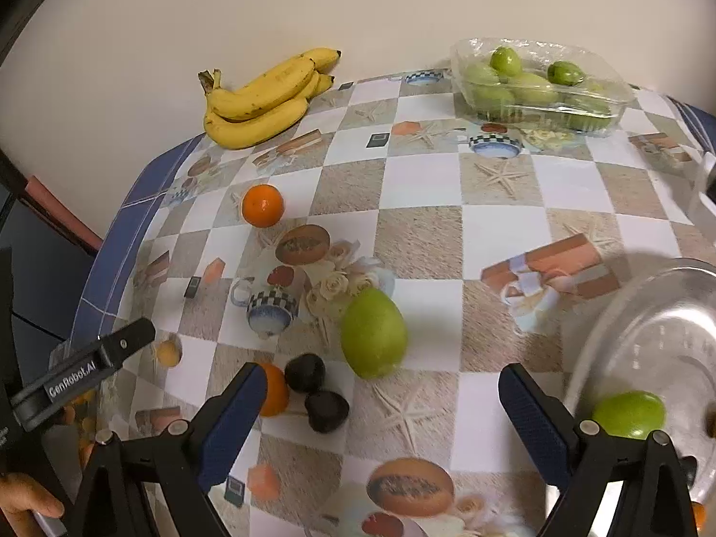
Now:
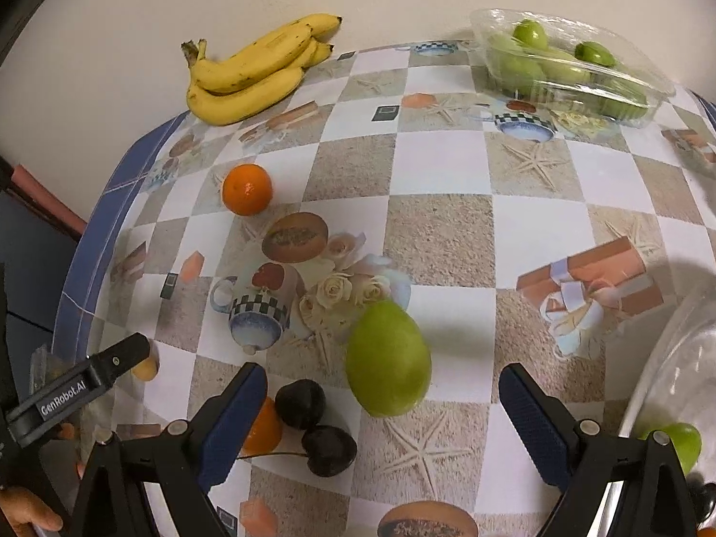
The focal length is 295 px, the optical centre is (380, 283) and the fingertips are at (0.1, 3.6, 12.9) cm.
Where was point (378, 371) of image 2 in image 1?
[367, 347]
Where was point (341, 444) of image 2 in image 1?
[336, 404]
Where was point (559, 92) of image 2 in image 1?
[526, 113]
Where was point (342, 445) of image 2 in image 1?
[337, 405]
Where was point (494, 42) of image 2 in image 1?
[468, 75]
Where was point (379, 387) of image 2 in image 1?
[368, 360]
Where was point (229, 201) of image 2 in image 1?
[248, 216]
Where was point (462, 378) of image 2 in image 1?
[435, 351]
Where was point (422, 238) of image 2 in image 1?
[404, 243]
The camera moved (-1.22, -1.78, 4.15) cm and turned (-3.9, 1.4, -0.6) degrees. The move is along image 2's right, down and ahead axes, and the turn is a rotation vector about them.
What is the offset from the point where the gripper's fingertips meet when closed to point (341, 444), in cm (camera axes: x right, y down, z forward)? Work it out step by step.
Same point in image 1: (336, 404)
Lens distortion: too large to triangulate
Estimated depth ≈ 12.7 cm
Right of the camera ≈ -1.9 cm
Down from the camera ≈ 7.8 cm
From the fingertips = (right, down, depth) - fingertips = (-1.9, 7.8, 12.7) - (0.1, 3.6, 12.9) = (-2.0, 4.2, -0.2) cm
Between the fingers? no
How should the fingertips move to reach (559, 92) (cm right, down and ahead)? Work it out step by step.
Same point in image 1: (526, 113)
Lens distortion: too large to triangulate
Estimated depth ≈ 17.6 cm
Right of the camera ≈ 15.1 cm
Down from the camera ≈ -16.1 cm
From the fingertips = (right, down, depth) - fingertips = (15.1, -16.1, 17.6) - (0.1, 3.6, 12.9) = (15.0, -19.7, 4.7) cm
Between the fingers? no
